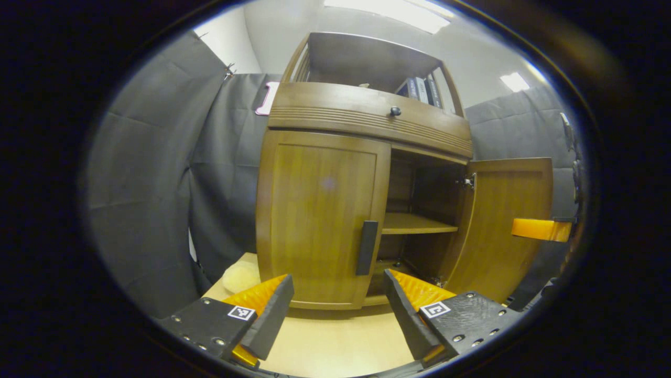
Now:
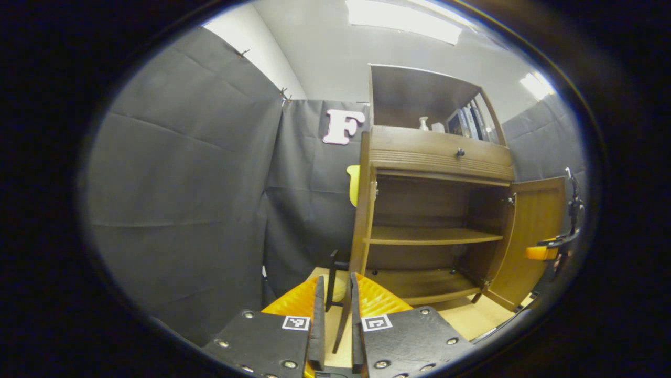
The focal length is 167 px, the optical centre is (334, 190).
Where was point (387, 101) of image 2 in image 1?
[325, 67]
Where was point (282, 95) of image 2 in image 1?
[227, 70]
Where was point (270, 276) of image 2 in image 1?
[201, 261]
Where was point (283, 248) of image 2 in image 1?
[209, 229]
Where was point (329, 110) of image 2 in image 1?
[269, 82]
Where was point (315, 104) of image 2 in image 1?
[257, 77]
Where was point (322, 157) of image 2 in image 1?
[251, 129]
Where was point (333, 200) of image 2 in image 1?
[255, 175]
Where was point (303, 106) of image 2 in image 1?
[244, 79]
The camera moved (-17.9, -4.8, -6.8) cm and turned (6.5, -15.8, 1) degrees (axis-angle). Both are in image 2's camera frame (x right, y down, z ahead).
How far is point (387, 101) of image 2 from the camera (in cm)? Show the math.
In image 1: (325, 67)
Lens distortion: too large to triangulate
Depth ≈ 80.0 cm
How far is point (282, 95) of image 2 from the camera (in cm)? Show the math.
In image 1: (227, 70)
Lens distortion: too large to triangulate
Depth ≈ 109.7 cm
